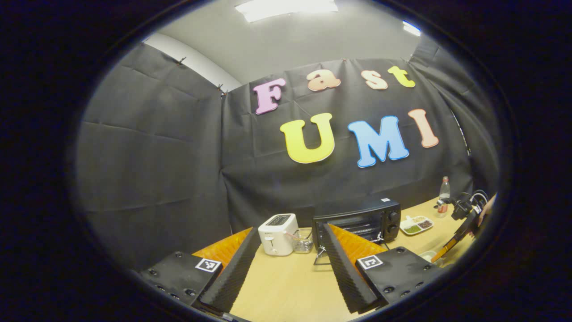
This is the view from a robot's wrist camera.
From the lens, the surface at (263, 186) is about 35 inches away.
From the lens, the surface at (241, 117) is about 43 inches away.
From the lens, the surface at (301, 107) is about 37 inches away.
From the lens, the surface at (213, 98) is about 45 inches away.
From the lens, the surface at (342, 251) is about 3 inches away.
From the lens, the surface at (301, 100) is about 38 inches away.
